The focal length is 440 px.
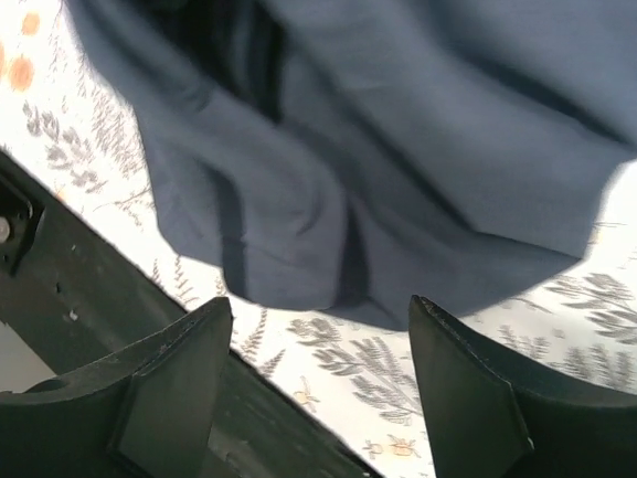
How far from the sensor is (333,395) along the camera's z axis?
249mm

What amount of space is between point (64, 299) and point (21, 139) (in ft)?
0.433

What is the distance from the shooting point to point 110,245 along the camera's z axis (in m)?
0.313

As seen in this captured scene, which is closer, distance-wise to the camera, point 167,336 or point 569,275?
point 167,336

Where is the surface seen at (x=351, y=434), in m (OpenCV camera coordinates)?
(0.019, 0.113, 0.246)

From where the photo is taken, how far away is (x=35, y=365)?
1.152 feet

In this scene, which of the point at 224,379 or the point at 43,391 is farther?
the point at 224,379

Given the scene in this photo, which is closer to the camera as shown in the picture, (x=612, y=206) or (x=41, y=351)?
(x=612, y=206)

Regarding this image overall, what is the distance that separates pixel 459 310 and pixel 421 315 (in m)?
0.094

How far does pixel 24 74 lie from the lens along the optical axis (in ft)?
1.115

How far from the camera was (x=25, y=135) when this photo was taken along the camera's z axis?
13.49 inches

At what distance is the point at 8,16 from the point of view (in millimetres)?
344

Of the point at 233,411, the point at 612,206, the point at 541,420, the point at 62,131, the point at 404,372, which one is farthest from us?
the point at 62,131

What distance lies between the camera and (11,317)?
360mm

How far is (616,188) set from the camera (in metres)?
0.191

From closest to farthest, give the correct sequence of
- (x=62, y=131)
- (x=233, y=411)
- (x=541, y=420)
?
(x=541, y=420) → (x=233, y=411) → (x=62, y=131)

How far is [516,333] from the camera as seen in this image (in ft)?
0.688

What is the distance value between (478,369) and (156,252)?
25.5 centimetres

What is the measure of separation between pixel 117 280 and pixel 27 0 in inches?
8.93

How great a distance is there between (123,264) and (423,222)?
21.5 centimetres

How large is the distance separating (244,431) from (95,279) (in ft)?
0.515

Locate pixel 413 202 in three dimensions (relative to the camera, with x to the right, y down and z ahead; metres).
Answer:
(0.047, -0.018, 0.214)

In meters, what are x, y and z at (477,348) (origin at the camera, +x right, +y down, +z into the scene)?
(0.036, 0.025, 0.097)
